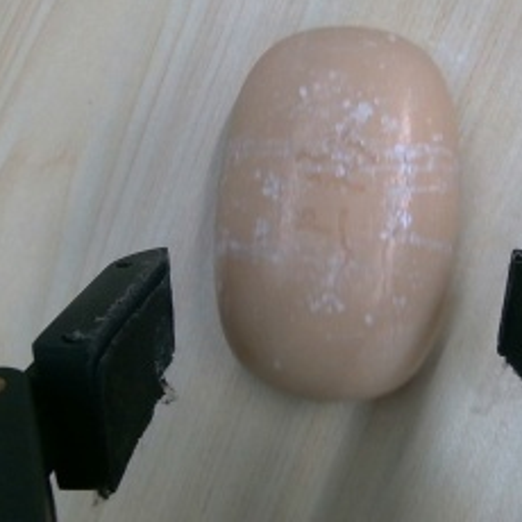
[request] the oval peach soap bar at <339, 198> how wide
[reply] roughly 5.6 centimetres
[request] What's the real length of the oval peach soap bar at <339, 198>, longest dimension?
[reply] About 8.9 centimetres.
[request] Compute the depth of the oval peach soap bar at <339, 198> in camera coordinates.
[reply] Somewhere near 11.1 centimetres.
